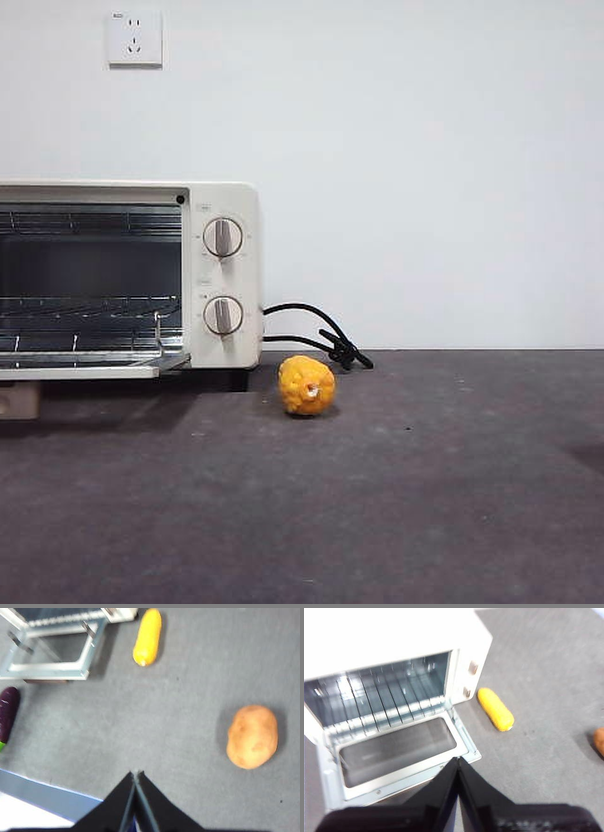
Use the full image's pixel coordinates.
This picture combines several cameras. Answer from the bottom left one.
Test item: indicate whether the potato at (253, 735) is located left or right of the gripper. right
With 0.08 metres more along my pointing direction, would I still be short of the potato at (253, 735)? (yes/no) Yes
